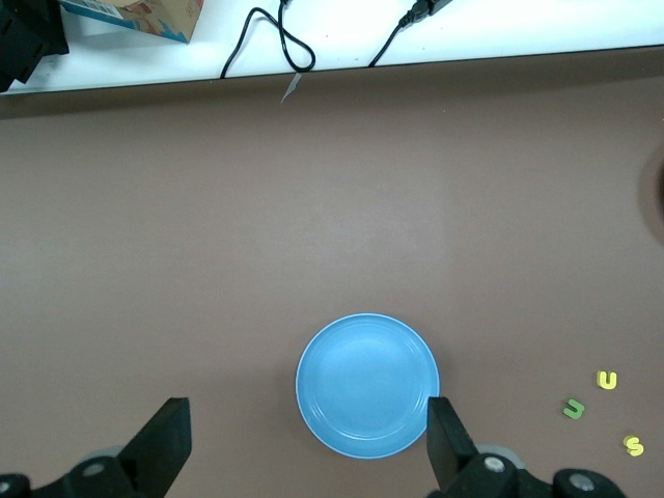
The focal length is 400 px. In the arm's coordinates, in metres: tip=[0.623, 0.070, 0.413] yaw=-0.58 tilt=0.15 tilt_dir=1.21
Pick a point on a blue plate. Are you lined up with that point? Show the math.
Blue plate: pixel (366, 385)
Going straight down, the gripper lands at: (338, 312)
Gap right in the image ≈ 0.038 m
Gap up in the image ≈ -0.103 m
Image right, in the arm's axes = (cos(yaw), sin(yaw)) = (cos(-0.58), sin(-0.58)) = (0.836, -0.548)
Image up, in the arm's axes = (-sin(yaw), cos(yaw)) = (0.548, 0.836)
Move = gap right × image right + gap up × image up = 0.038 × (0.836, -0.548) + (-0.103) × (0.548, 0.836) = (-0.025, -0.107) m
Target = tip + move = (0.623, 0.070) + (-0.025, -0.107) = (0.598, -0.037) m
Length of the move = √((-0.025)² + (-0.107)²) = 0.110 m
Lined up (within 0.02 m)? 0.110 ≥ 0.02, so no
